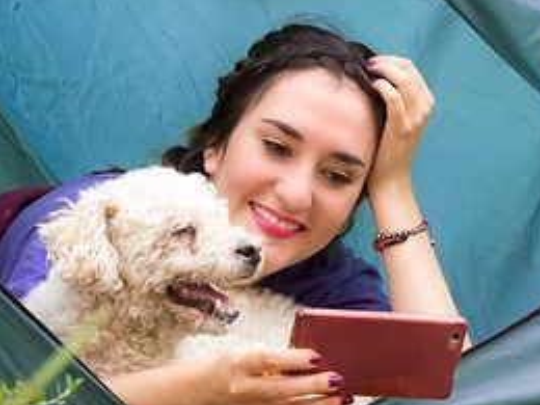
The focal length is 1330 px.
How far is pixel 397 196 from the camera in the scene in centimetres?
326

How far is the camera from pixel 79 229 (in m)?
2.67

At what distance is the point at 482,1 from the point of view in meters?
2.87

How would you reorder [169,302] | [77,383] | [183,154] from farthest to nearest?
[183,154], [169,302], [77,383]

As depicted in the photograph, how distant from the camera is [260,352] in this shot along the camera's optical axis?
2.37m

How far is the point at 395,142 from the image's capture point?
3200 mm

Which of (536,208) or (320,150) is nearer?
(320,150)

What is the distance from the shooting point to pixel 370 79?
3197 millimetres

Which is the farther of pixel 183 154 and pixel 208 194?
pixel 183 154

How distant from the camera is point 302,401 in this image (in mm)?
2417

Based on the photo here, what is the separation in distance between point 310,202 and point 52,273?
0.62 meters

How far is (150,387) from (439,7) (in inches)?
66.9

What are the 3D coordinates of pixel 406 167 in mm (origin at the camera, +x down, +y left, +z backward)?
(-86, -333, -3260)

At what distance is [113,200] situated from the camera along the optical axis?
8.98 feet

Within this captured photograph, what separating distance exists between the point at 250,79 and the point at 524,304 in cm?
104

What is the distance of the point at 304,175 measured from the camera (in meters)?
3.04

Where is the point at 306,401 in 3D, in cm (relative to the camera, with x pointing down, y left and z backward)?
(36, -7, -242)

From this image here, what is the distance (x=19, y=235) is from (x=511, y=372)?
1181 millimetres

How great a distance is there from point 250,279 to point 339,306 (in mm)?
530

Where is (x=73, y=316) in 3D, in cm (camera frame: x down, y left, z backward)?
(24, 41, -278)

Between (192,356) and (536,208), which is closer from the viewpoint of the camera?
(192,356)

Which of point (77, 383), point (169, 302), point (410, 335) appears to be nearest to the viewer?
point (77, 383)

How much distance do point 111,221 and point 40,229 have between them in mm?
177
